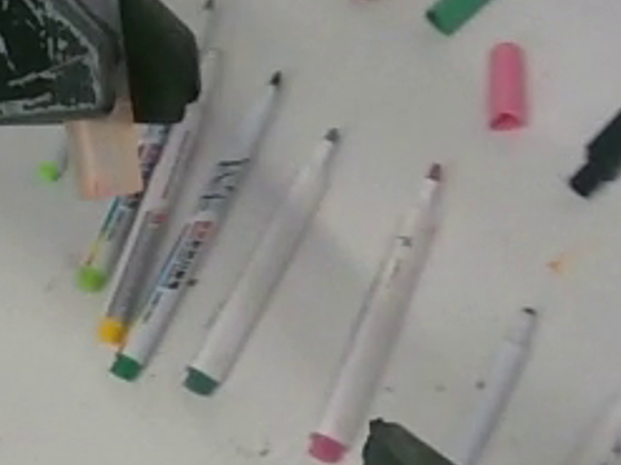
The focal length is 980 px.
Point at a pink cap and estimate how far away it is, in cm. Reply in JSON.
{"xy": [506, 94], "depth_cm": 34.2}
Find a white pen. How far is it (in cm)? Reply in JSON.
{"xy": [247, 297], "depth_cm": 35.7}
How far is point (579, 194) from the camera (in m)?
0.33
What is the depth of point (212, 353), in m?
0.35
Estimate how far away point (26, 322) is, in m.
0.39
